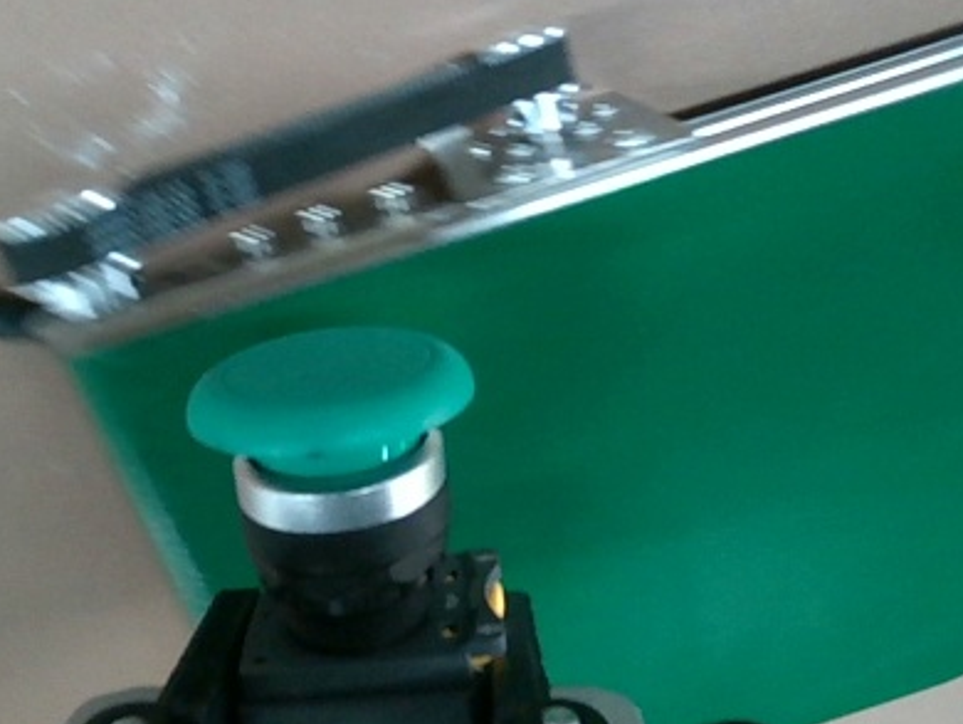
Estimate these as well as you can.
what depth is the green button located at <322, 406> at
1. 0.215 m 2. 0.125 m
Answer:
2
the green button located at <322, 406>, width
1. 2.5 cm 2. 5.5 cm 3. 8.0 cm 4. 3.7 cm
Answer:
4
